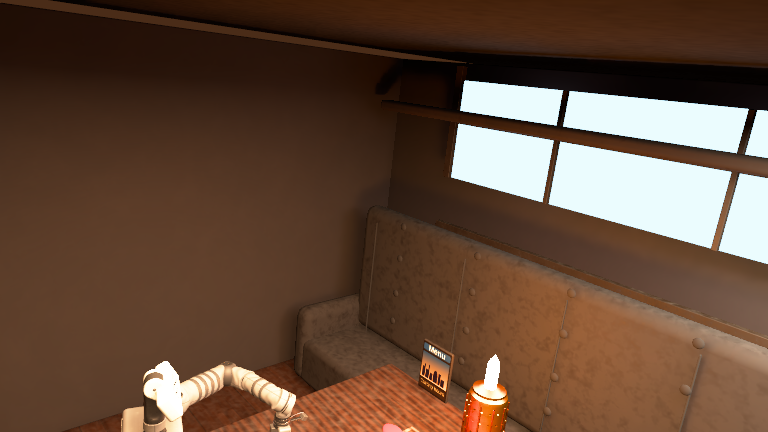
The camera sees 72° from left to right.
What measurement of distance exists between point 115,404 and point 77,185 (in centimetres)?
155.6

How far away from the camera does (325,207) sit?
442.8cm

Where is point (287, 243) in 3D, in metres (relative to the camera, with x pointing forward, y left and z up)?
(4.266, 0.771, -0.220)

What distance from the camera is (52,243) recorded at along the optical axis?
3143 mm

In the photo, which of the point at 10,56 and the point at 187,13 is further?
the point at 187,13

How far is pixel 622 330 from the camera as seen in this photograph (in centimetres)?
280.8

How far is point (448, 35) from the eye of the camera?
109.87 inches

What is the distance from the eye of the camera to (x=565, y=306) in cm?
301.9

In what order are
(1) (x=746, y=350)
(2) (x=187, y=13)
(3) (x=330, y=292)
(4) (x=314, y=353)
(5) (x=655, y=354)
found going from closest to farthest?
(1) (x=746, y=350)
(5) (x=655, y=354)
(2) (x=187, y=13)
(4) (x=314, y=353)
(3) (x=330, y=292)

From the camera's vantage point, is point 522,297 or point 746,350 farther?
point 522,297

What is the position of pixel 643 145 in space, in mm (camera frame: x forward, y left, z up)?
(2786, -1354, 368)

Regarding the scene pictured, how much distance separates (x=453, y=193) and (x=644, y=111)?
1.650 metres

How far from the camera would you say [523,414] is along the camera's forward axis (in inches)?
131.16

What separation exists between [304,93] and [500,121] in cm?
150.0

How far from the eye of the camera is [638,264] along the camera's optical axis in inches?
127.94

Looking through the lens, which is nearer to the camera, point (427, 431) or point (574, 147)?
point (427, 431)

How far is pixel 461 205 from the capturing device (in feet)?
13.931

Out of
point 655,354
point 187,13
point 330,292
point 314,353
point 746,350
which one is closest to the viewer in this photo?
point 746,350

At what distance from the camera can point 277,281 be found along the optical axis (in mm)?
4298

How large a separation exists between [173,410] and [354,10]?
157.2 centimetres

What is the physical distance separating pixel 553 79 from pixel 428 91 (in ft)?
3.743

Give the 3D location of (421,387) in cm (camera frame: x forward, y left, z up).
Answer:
(307.0, -21.6, -98.6)

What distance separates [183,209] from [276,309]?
1.199 m
